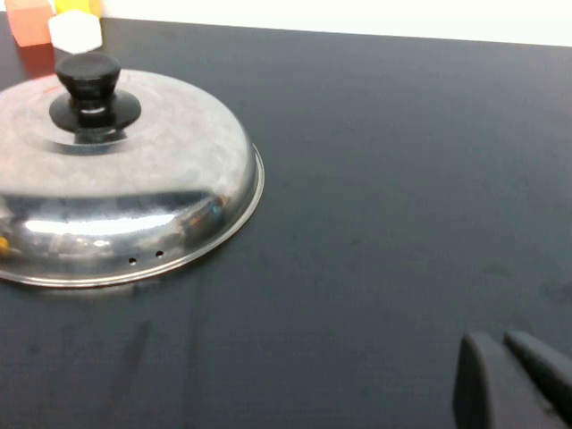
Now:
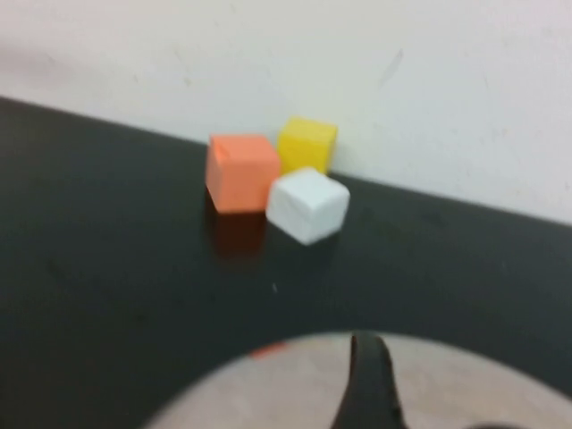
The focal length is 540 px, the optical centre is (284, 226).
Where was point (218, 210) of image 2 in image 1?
[20, 45]
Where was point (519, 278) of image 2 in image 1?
[211, 56]
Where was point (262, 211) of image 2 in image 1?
[49, 42]
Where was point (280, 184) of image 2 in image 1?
[52, 20]
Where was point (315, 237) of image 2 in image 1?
[83, 50]
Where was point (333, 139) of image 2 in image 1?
out of view
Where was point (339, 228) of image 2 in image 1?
[100, 45]
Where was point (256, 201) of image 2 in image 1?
[43, 36]
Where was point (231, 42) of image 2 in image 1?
out of view
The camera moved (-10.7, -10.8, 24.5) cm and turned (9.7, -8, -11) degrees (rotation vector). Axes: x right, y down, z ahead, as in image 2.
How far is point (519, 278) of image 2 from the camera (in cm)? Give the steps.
Same point in image 1: (211, 56)
Lens distortion: small
Corrected for the turn = (211, 56) rotated by (-9.7, 8, 11) degrees = (312, 149)
Disparity in x = 312 - 519 = -207 px
Pixels from centre = 312 - 284 = 28 px
Depth = (focal length · move right - pixels from centre · move ahead) / disparity = (540 · (-10.7) - 28 · 24.5) / (-207) = (-5778 - 686) / (-207) = -6464 / (-207) = 31.2 cm
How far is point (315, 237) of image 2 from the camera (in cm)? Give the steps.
Same point in image 1: (83, 50)
Lens distortion: small
Corrected for the turn = (83, 50) rotated by (-9.7, 8, 11) degrees = (197, 126)
Disparity in x = 197 - 315 = -118 px
Pixels from centre = 197 - 284 = -87 px
Depth = (focal length · move right - pixels from centre · move ahead) / disparity = (540 · (-10.7) - (-87) · 24.5) / (-118) = (-5778 - (-2131.5)) / (-118) = -3646.5 / (-118) = 30.9 cm
